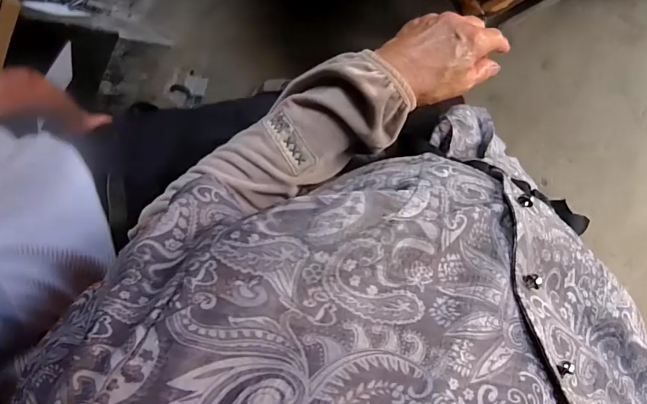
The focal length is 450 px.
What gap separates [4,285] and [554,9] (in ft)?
4.53

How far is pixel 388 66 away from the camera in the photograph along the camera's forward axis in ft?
1.08

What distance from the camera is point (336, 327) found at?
0.17 metres

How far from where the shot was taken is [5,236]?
1.473 feet

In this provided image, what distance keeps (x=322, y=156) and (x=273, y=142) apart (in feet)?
0.13

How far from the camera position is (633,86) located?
1.01 m

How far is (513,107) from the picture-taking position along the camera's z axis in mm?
1181

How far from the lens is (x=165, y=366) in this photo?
0.14 m

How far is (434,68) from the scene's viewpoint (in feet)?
1.09

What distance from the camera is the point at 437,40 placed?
0.34 meters

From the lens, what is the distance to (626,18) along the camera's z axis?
99.0 cm

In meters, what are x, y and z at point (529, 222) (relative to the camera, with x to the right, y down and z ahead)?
(0.109, 0.011, 0.221)

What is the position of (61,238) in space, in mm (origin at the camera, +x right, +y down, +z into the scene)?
(-341, 48, 512)

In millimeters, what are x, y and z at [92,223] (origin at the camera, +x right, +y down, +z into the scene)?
(-321, 31, 567)
